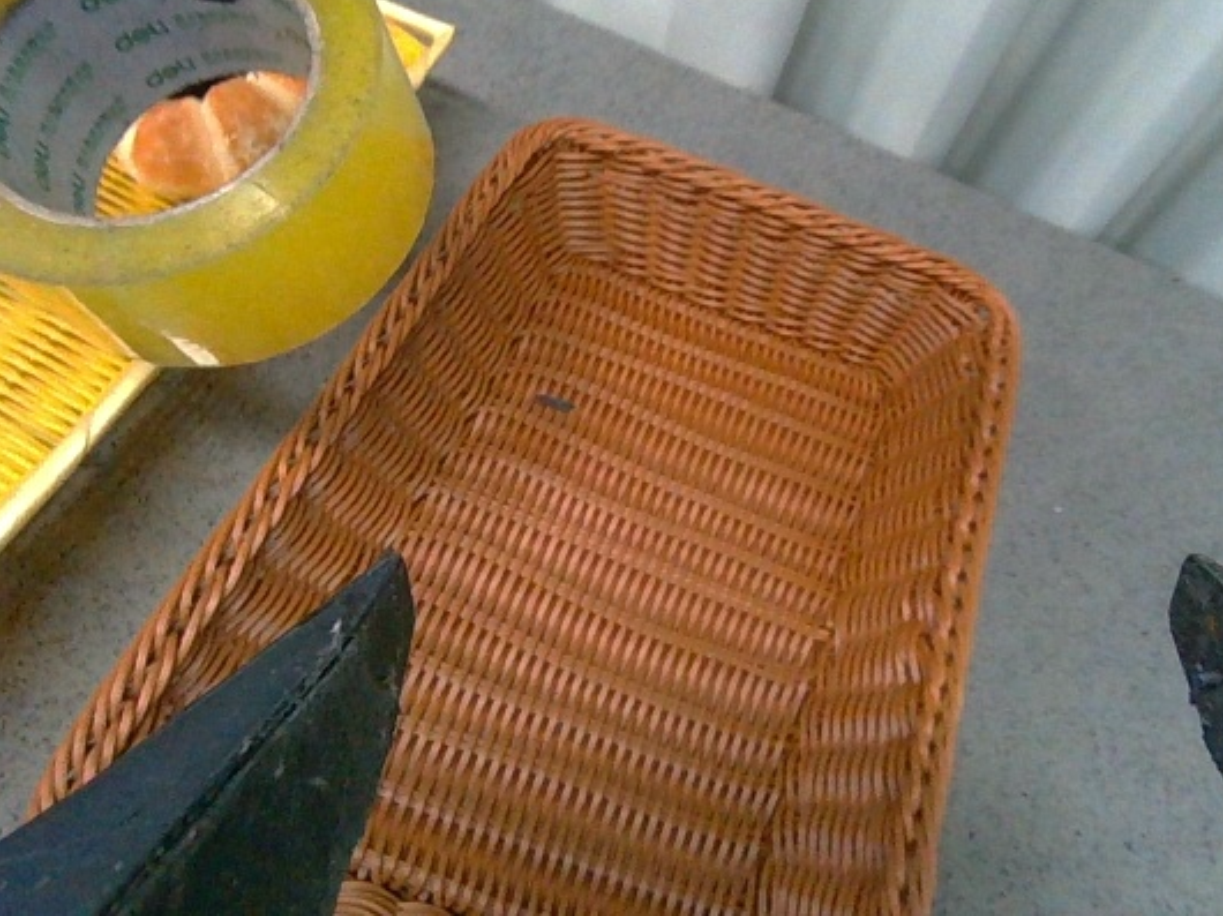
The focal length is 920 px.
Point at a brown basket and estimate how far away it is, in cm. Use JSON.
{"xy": [670, 425], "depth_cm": 40.4}
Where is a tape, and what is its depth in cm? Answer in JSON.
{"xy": [234, 275], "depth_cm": 20.5}
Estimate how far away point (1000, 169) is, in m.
0.596
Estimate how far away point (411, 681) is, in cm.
31.9
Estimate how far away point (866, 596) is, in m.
0.361
